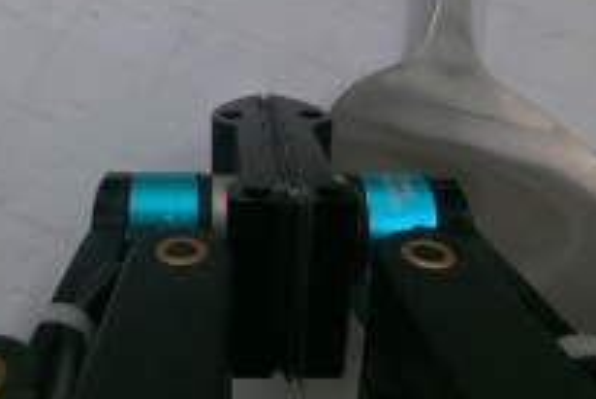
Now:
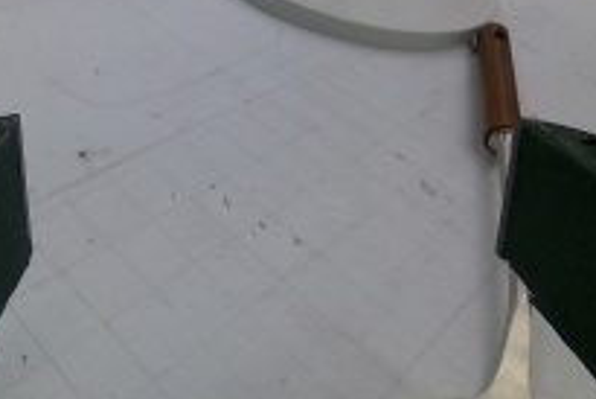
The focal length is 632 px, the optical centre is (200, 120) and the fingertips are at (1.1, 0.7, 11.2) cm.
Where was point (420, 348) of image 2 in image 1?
[397, 38]
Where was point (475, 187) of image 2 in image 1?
out of view
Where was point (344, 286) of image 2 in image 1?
out of view
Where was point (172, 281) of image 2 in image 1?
[38, 78]
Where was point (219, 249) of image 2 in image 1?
[88, 2]
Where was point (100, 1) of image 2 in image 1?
out of view
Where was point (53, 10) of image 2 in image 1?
out of view
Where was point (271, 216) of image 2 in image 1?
out of view
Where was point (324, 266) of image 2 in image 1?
out of view
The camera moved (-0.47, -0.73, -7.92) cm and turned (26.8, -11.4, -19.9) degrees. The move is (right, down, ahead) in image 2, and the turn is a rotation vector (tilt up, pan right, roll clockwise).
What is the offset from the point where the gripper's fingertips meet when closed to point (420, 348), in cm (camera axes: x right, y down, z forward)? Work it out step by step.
In image 1: (397, 38)
Lens distortion: small
Corrected for the turn = (397, 38) rotated by (-26.8, 11.4, 19.9) degrees = (532, 458)
Shift in x = 532 - 420 = 112 px
Pixels from centre = 532 - 200 = 332 px
Depth = (focal length * move right - pixels from centre * move ahead) / shift = (632 * (-0.47) - 332 * (-7.92)) / 112 = (-297.04 - (-2629.44)) / 112 = 2332.4 / 112 = 20.8 cm
Right of the camera = (x - centre x) * depth / focal length = (420 - 200) * 20.8 / 632 = 7.2 cm
Down from the camera = (y - centre y) * depth / focal length = (348 - 120) * 20.8 / 632 = 7.5 cm
Offset = (right, down, depth) - fingertips = (7.2, 7.5, 20.8) - (1.1, 0.7, 11.2) = (6.1, 6.8, 9.6) cm
Is that point where the fingertips would close? no
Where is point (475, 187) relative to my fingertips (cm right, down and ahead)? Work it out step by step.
In image 1: out of view, so can't triangulate
Depth by eye: about 27.7 cm
Right of the camera = (x - centre x) * depth / focal length = (475 - 200) * 27.7 / 632 = 12.1 cm
Down from the camera = (y - centre y) * depth / focal length = (187 - 120) * 27.7 / 632 = 2.9 cm
Offset = (right, down, depth) - fingertips = (12.1, 2.9, 27.7) - (1.1, 0.7, 11.2) = (11.0, 2.2, 16.5) cm
Is that point where the fingertips would close? no
